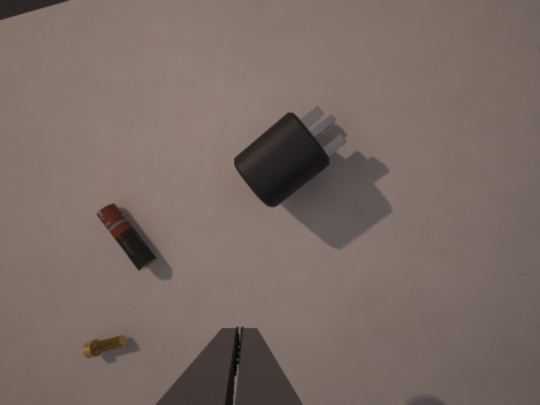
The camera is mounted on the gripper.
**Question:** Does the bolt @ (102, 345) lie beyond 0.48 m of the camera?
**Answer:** No

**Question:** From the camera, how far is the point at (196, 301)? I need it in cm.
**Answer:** 22.2

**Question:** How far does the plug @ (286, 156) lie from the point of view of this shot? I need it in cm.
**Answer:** 16.0

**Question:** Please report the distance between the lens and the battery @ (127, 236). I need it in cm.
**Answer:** 21.3

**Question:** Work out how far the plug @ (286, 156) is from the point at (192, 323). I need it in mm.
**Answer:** 144

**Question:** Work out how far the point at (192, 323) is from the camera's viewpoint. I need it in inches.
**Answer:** 8.8

